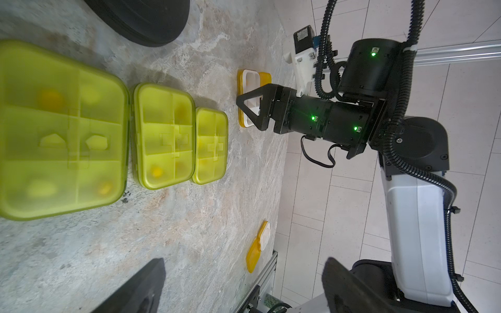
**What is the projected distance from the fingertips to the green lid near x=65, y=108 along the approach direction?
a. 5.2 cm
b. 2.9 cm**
a

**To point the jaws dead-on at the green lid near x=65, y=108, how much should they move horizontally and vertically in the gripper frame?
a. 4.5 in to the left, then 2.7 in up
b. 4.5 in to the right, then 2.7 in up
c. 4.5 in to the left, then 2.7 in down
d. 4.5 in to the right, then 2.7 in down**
a

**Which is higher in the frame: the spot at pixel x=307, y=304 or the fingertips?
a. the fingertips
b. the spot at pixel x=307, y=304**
a

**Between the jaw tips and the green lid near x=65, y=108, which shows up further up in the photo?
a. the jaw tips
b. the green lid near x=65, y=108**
b

